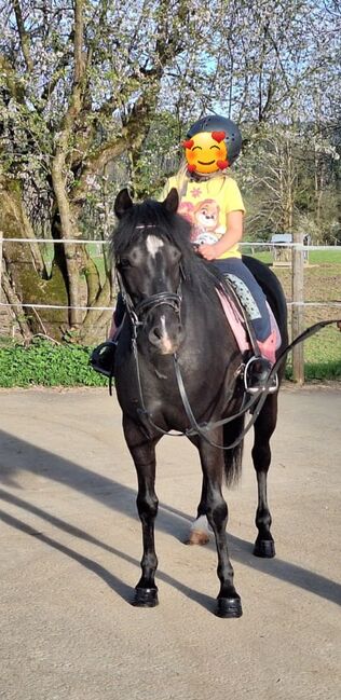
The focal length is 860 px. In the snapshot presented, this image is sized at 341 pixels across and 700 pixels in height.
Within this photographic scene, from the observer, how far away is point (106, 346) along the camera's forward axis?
4.85 metres

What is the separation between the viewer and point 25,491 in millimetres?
6633

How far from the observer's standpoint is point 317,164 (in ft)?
104

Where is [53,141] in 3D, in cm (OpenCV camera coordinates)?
(-157, -280, 1152)

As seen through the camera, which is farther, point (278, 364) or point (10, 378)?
point (10, 378)

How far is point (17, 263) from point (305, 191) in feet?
101

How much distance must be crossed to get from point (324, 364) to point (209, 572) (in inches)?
300

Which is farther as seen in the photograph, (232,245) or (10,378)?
(10,378)

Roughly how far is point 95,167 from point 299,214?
30.9m

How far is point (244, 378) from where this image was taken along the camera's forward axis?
4773 millimetres

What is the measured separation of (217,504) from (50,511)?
2059 mm

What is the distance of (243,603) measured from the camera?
173 inches

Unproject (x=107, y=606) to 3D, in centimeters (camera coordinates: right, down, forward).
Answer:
(-32, 131, 436)

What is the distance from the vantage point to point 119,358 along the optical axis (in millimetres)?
4457

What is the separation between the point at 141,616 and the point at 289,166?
31.7m

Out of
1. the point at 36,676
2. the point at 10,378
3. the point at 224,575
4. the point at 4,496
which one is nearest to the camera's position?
the point at 36,676

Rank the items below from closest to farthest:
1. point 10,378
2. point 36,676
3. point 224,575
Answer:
point 36,676 → point 224,575 → point 10,378

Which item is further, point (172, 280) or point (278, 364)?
point (278, 364)

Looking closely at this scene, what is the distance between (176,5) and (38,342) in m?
4.93

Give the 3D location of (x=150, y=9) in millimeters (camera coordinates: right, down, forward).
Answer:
(-262, -4468, 11234)

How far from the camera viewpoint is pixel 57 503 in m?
6.32

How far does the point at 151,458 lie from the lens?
4.53 metres

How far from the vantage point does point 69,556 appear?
515cm
